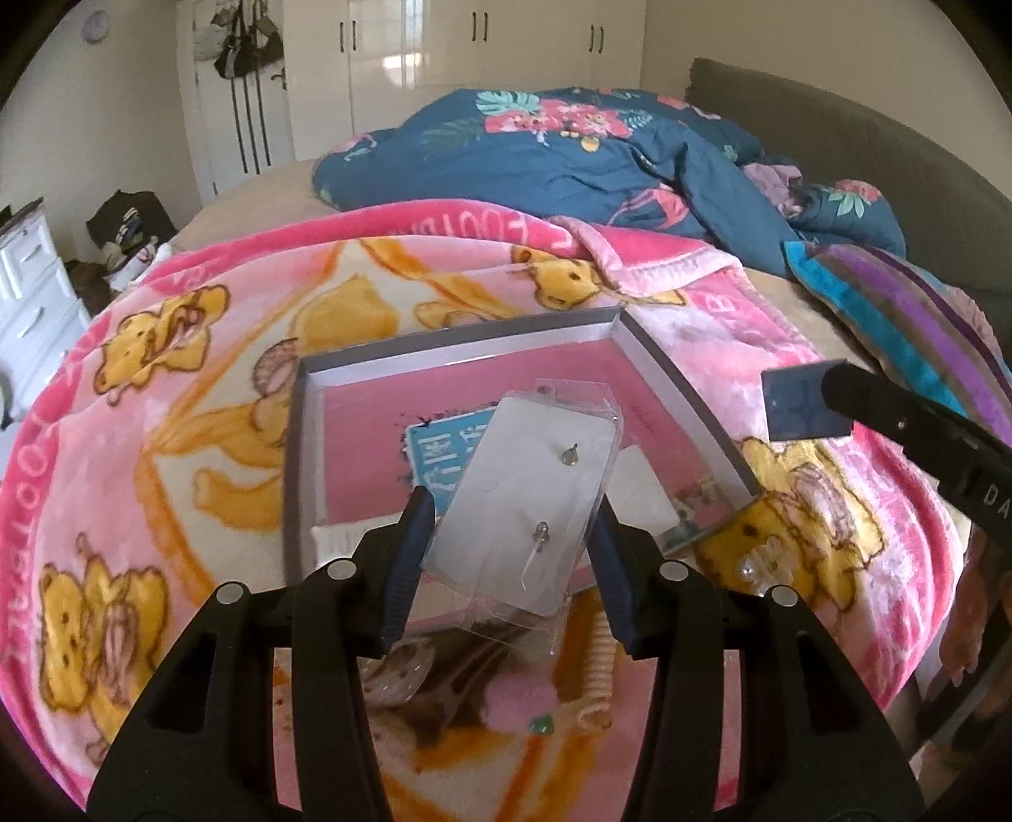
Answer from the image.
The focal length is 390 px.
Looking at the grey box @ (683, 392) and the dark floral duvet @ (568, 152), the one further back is the dark floral duvet.
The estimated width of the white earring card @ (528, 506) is 3.8 cm.
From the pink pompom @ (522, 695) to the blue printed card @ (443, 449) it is 17.9 cm.
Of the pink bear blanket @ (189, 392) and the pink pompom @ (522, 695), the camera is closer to the pink pompom.
